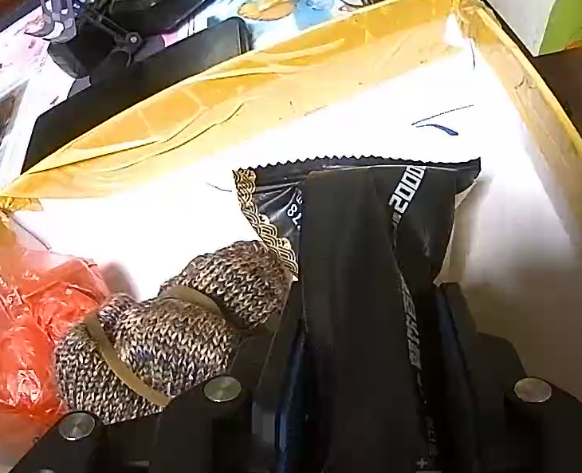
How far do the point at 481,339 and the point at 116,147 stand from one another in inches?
6.48

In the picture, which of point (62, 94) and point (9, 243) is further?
point (62, 94)

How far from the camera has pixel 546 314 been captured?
0.411ft

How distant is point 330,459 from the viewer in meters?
0.09

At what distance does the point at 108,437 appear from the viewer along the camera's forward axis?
8.0cm

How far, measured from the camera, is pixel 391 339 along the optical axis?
3.85 inches

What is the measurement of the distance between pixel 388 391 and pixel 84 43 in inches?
12.35

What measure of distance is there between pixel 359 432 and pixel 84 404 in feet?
0.26

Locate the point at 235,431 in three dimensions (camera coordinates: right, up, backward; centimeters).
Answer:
(-1.0, -3.3, -7.9)

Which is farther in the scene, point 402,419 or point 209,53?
point 209,53

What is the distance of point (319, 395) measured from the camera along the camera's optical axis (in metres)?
0.10

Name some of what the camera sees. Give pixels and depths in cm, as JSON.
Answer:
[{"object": "black packet", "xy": [378, 296], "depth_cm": 10.4}]

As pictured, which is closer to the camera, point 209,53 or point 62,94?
point 209,53

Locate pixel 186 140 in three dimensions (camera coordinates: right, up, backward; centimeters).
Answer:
(-4.4, 3.8, -19.8)

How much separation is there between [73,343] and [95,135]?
9.9cm

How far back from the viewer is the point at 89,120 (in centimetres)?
26.9

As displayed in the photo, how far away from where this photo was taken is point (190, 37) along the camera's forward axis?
276 millimetres

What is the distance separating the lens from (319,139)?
0.19m
